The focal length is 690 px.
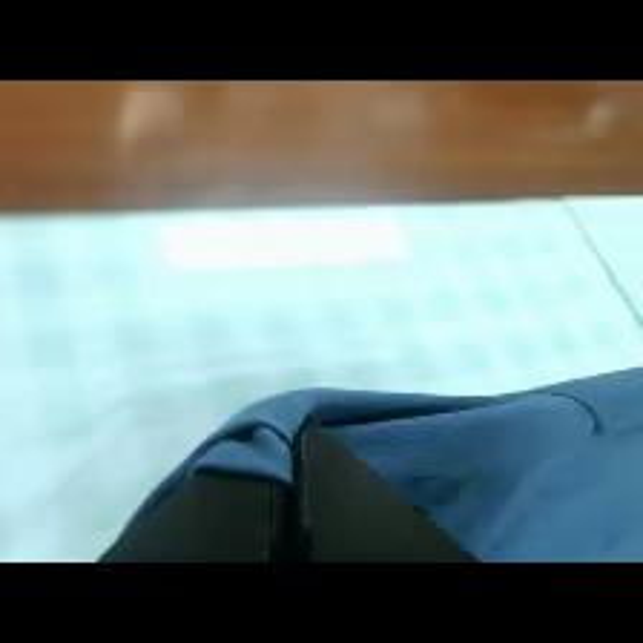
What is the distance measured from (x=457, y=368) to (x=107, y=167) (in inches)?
17.75

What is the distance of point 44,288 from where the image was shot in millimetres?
651

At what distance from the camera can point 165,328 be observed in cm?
67.5

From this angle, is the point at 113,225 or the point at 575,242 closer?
the point at 113,225

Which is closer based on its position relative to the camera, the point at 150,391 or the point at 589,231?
the point at 150,391

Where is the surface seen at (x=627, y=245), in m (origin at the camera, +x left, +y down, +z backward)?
(-0.498, -0.133, -1.048)

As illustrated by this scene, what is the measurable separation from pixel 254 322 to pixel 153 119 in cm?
29.1

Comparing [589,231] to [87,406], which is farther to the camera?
[589,231]

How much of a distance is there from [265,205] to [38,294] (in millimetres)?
287

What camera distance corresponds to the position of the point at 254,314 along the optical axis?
2.373 feet

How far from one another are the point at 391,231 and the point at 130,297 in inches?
13.86

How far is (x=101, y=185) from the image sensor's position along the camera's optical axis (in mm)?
739

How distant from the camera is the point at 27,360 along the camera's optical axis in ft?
1.987

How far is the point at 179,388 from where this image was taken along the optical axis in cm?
64.4

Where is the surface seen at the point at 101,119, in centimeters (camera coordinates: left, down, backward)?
(22.6, -24.5, -78.8)

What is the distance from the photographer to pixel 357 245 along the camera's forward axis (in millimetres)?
832

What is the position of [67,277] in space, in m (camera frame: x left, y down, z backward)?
(0.224, -0.054, -0.665)

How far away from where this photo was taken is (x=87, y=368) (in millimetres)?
622

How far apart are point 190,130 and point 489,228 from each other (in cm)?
41.9

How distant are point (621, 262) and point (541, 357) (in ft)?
0.914

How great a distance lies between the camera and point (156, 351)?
0.658 metres
